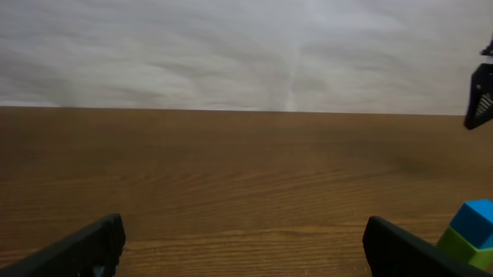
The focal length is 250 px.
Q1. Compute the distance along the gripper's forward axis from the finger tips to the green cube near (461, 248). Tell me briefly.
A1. Roughly 9.5cm ahead of the tips.

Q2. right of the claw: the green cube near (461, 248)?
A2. Yes

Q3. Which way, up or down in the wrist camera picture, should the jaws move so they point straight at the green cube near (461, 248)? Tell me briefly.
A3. I'd say down.

